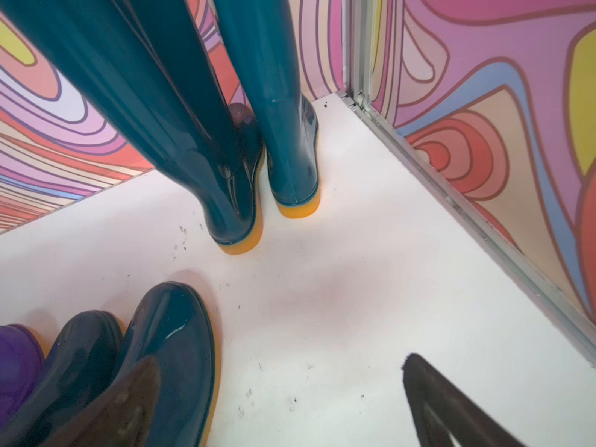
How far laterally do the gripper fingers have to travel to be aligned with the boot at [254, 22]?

0.7 in to the left to line up with the boot at [254, 22].

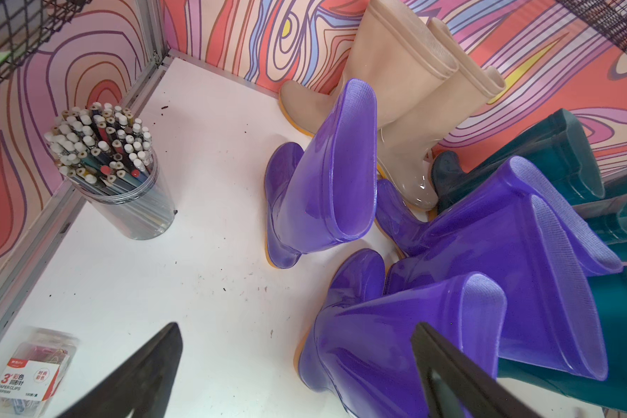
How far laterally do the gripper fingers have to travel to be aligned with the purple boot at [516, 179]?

10.7 in to the right to line up with the purple boot at [516, 179].

